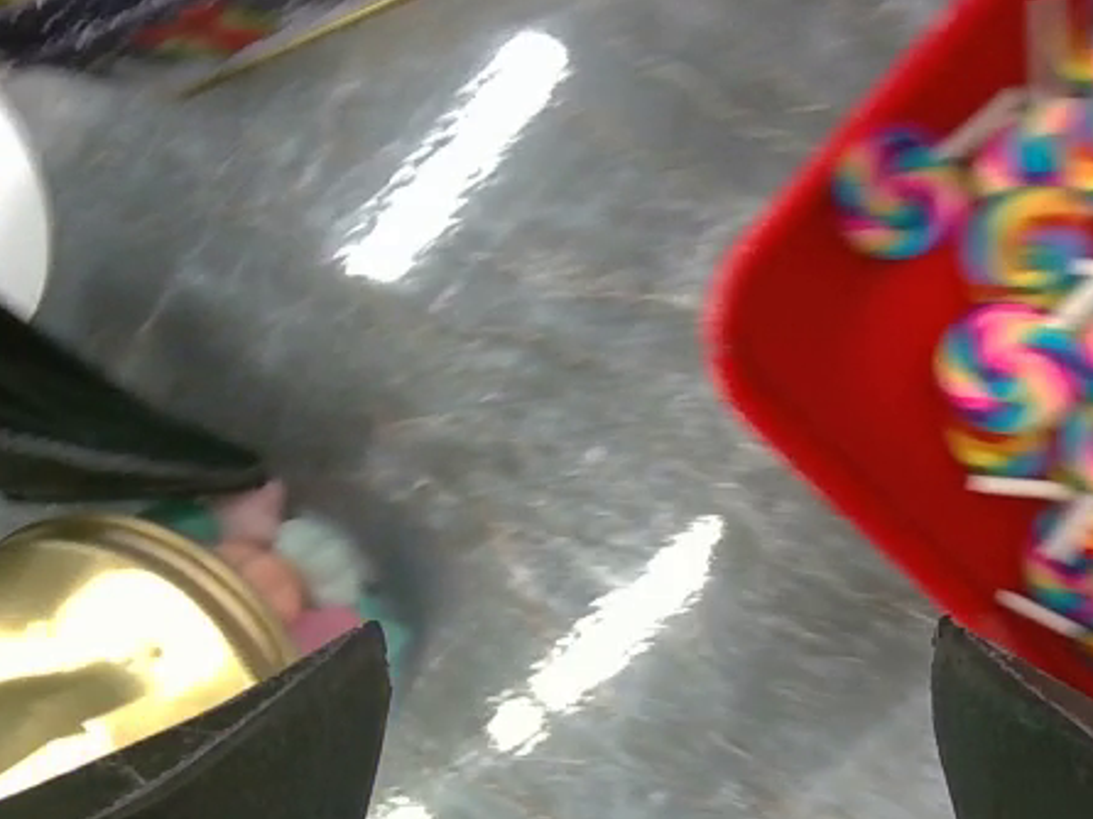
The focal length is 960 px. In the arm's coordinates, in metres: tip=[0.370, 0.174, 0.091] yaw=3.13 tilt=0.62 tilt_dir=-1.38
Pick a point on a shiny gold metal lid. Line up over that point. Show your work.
Shiny gold metal lid: at (94, 631)
Where the gripper would land: (708, 525)
Gap right in the picture ≈ -0.109 m
Gap up in the picture ≈ -0.006 m
Picture right, in the arm's axes = (cos(yaw), sin(yaw)) = (cos(3.13), sin(3.13)) = (-1.000, 0.012)
Picture up, in the arm's axes = (-sin(yaw), cos(yaw)) = (-0.012, -1.000)
Move = gap right × picture right + gap up × picture up = -0.109 × (-1.000, 0.012) + (-0.006) × (-0.012, -1.000) = (0.109, 0.005) m
Goal = tip + move = (0.370, 0.174) + (0.109, 0.005) = (0.479, 0.179) m
Distance to move = √(0.109² + 0.005²) = 0.109 m
Lined up already (within 0.02 m)? 0.109 ≥ 0.02, so no
